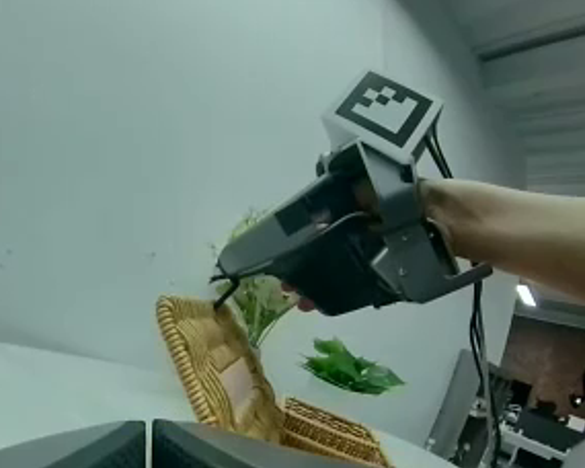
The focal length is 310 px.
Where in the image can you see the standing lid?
[208,356]

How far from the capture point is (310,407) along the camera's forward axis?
423 mm

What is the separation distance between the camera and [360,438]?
35.7 cm

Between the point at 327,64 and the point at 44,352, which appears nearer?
the point at 44,352

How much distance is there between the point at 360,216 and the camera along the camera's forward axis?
233mm

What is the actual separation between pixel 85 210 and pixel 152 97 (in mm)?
265

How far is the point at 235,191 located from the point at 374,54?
78.1 centimetres

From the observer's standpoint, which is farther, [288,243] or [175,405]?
[175,405]

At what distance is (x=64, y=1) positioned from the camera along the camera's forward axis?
1.413 feet

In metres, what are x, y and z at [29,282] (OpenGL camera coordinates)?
(-0.427, -0.074, -0.383)

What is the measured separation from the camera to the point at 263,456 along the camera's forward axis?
7.7cm

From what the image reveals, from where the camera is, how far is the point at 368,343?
101.8 centimetres

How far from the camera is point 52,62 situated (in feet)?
1.371

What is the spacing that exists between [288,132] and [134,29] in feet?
1.372

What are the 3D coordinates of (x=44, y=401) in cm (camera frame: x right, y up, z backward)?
(-27.8, -20.4, -25.2)

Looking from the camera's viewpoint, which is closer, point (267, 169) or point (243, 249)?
point (243, 249)

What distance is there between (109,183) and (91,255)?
0.138 meters

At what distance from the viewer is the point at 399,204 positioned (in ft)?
0.662
